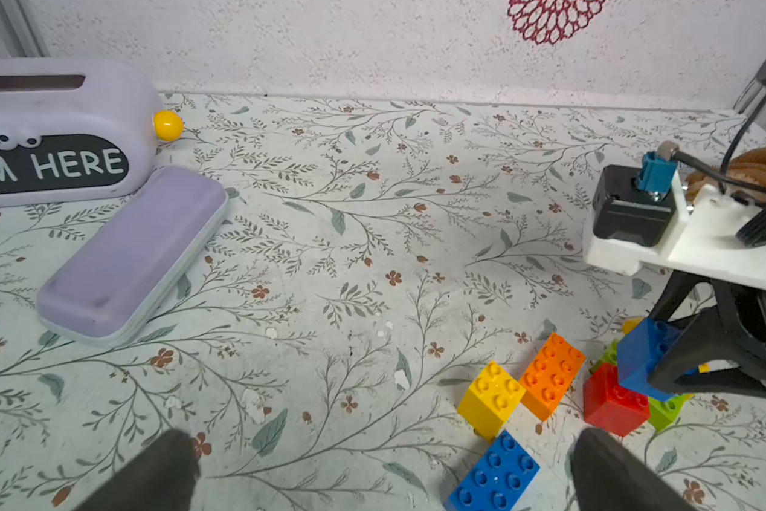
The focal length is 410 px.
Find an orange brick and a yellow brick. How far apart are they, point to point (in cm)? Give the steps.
Orange brick: at (548, 378), depth: about 32.3 cm
Yellow brick: at (496, 393), depth: about 29.0 cm
Difference in the image plane: about 5.0 cm
Depth difference = 32.3 - 29.0 = 3.3 cm
Total distance = sqrt(difference in the image plane^2 + depth difference^2) = sqrt(5.0^2 + 3.3^2) = 6.0 cm
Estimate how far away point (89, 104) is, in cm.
36.5
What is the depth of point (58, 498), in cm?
25.2
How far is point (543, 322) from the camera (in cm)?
37.8
